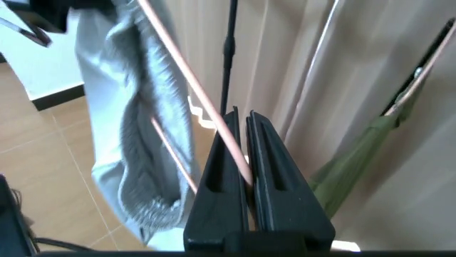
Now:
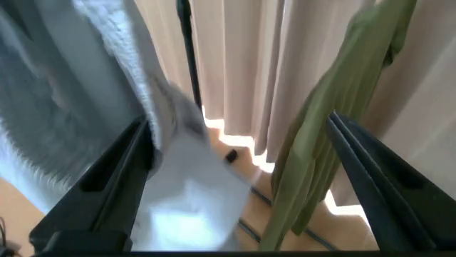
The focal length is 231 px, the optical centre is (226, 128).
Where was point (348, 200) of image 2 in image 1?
[342, 238]
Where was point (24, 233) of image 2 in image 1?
[38, 211]
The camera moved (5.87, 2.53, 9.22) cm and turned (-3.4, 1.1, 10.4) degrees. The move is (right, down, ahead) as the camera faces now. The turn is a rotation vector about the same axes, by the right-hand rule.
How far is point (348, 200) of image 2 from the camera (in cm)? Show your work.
Match in image 1: (342, 238)
Lens distortion: small
With the camera's turn undone = (342, 238) rotated by (3.4, -1.1, -10.4) degrees = (350, 199)
Disparity in x = 350 - 348 = 2 px, too small to triangulate
Depth ~ 94.8 cm
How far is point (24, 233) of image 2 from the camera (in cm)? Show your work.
Match in image 1: (38, 211)
Lens distortion: small
With the camera's turn undone = (38, 211) rotated by (3.4, -1.1, -10.4) degrees = (52, 229)
Disparity in x = 52 - 24 = 28 px
Pixels from centre = 52 - 226 = -174 px
Depth = (focal length * move right - pixels from centre * move ahead) / disparity = (231 * 5.87 - (-174) * 9.22) / 28 = (1355.97 - (-1604.28)) / 28 = 2960.25 / 28 = 105.7 cm
